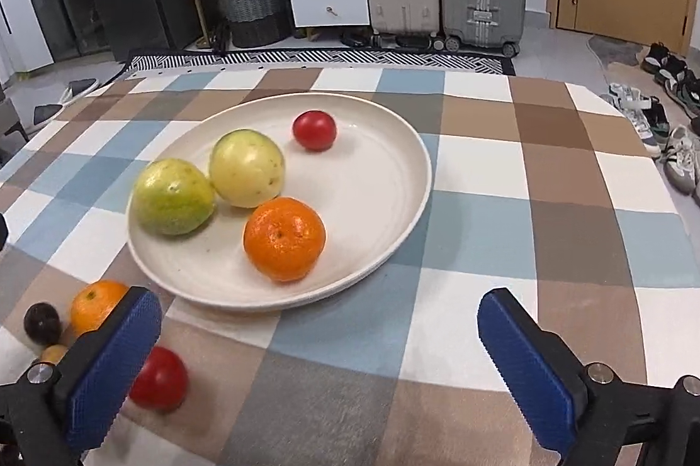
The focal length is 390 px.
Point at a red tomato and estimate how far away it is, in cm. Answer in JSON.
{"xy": [313, 128], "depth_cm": 27.1}
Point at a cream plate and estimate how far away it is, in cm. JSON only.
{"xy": [369, 185], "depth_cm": 25.0}
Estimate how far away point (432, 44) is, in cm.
147.7
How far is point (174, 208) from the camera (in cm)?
21.0
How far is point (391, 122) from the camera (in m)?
0.27
